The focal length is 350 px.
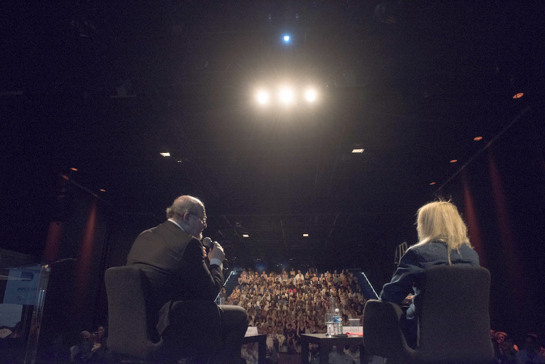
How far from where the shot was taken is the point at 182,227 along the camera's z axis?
1.85m

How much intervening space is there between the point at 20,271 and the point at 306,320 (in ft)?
16.9

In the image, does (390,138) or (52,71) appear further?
(390,138)

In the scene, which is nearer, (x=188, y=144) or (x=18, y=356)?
(x=18, y=356)

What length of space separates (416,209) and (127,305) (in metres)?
7.58

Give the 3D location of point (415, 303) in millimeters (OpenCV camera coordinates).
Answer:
(628, 532, 1544)

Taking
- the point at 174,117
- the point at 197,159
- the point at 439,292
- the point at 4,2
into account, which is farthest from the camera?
the point at 197,159

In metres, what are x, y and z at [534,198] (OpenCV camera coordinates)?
(2.83, 0.18, 3.81)

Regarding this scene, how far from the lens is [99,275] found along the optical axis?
7.50m

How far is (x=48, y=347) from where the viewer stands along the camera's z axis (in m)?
5.85

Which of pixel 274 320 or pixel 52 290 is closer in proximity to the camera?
pixel 52 290

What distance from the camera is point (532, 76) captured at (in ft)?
11.5

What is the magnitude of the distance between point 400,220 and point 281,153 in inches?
169

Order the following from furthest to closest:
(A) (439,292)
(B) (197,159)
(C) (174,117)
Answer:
(B) (197,159) > (C) (174,117) > (A) (439,292)

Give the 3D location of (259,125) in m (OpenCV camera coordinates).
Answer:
(-0.18, -0.79, 4.96)

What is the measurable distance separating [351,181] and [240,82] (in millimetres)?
3546

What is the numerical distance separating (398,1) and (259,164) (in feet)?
11.8

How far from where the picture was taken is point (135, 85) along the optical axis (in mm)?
4062

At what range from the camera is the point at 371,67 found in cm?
378

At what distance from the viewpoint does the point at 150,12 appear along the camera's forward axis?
3223 mm

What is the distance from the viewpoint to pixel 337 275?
10.2 metres

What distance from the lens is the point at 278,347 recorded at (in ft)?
20.1

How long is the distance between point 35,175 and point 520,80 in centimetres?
632
